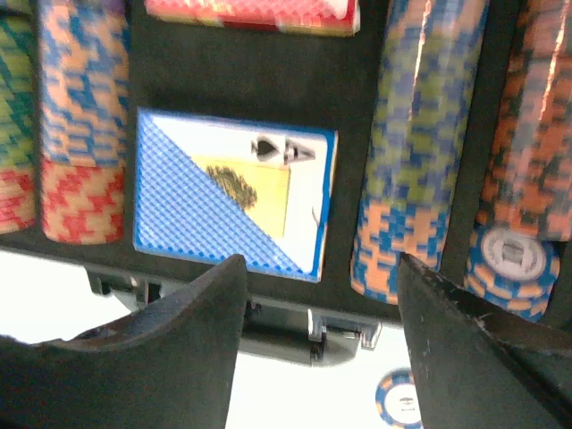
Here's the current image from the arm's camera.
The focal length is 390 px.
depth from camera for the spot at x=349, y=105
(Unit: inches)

6.4 in.

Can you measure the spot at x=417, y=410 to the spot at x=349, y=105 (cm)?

19.3 cm.

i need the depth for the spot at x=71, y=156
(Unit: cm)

18.2 cm.

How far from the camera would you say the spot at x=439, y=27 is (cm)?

13.7 cm.

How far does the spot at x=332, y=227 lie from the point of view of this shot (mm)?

173 mm.

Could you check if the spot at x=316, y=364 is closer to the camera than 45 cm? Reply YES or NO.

YES.

